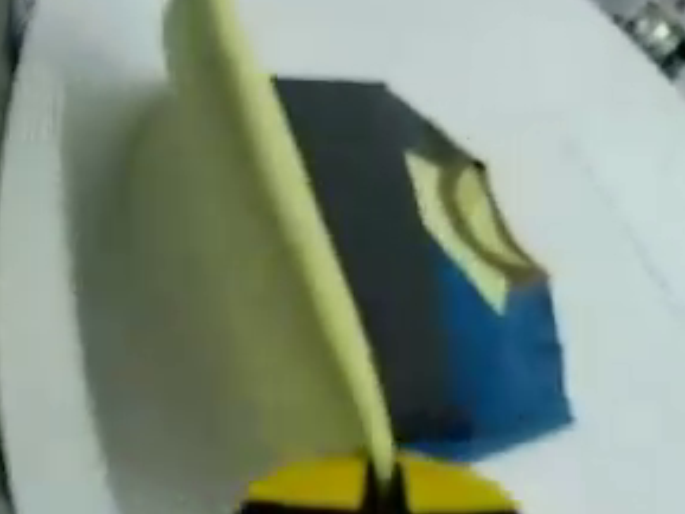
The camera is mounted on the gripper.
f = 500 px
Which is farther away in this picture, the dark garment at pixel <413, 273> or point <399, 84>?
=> Point <399, 84>
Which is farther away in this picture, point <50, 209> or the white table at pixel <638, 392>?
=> The white table at pixel <638, 392>
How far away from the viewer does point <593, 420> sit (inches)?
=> 13 inches
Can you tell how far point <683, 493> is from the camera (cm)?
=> 30 centimetres
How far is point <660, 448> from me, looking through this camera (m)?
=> 0.32 metres
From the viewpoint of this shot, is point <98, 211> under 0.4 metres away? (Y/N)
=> Y
